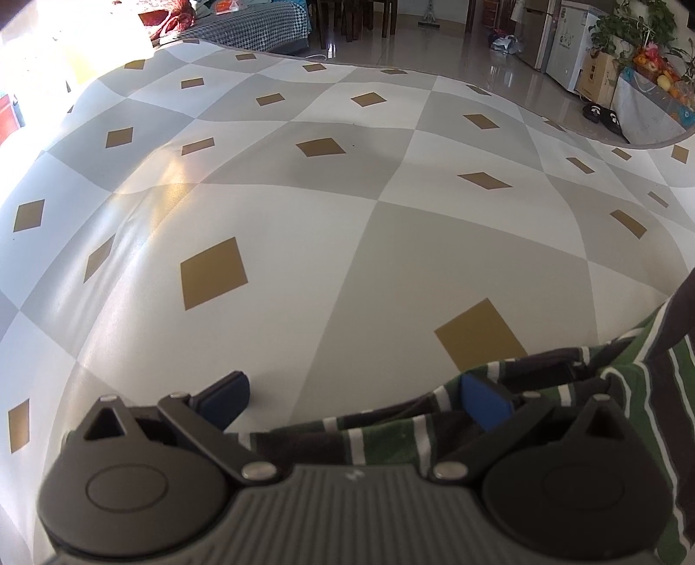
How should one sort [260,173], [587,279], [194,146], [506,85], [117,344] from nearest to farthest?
[117,344], [587,279], [260,173], [194,146], [506,85]

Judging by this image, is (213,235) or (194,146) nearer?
(213,235)

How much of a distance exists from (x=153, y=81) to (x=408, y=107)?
48.4 cm

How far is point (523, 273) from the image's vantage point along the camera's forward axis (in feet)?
0.647

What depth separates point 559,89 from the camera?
1601mm

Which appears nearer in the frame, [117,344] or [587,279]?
[117,344]

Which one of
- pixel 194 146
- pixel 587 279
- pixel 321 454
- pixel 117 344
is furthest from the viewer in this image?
pixel 194 146

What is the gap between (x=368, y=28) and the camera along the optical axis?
2196 millimetres

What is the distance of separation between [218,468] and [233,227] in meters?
0.191

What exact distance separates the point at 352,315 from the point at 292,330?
3.4cm

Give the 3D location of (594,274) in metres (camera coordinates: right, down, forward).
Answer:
(0.185, -0.020, 0.199)

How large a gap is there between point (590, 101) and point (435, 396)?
223.8 cm

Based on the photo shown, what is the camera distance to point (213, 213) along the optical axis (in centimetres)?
23.2

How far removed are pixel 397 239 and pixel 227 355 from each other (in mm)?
128

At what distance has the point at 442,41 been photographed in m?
2.267

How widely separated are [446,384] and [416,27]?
163.13 inches

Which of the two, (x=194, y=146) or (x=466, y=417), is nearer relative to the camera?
(x=466, y=417)

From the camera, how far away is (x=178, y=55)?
481 millimetres

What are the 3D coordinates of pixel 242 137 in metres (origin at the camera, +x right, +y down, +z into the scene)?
(-0.140, -0.202, 0.352)

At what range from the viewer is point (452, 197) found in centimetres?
24.4

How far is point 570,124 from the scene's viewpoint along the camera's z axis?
4.070 ft

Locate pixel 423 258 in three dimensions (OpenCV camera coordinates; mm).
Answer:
(44, -26, 202)

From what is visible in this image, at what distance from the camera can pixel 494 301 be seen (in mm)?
185
